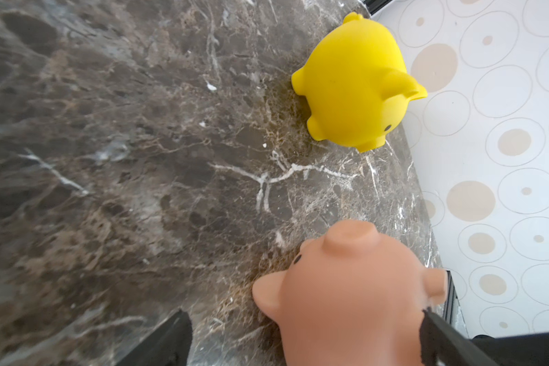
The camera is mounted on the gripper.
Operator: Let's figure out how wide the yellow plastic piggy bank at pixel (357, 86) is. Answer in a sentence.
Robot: The span of the yellow plastic piggy bank at pixel (357, 86) from edge to edge is 10.8 centimetres.
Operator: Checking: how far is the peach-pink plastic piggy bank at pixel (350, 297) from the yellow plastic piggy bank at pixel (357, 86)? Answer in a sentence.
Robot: Measured point to point, the peach-pink plastic piggy bank at pixel (350, 297) and the yellow plastic piggy bank at pixel (357, 86) are 16.9 centimetres apart.
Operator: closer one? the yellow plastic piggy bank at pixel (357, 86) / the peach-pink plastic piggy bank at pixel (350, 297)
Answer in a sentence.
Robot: From the camera's viewpoint, the closer of the yellow plastic piggy bank at pixel (357, 86) and the peach-pink plastic piggy bank at pixel (350, 297) is the peach-pink plastic piggy bank.
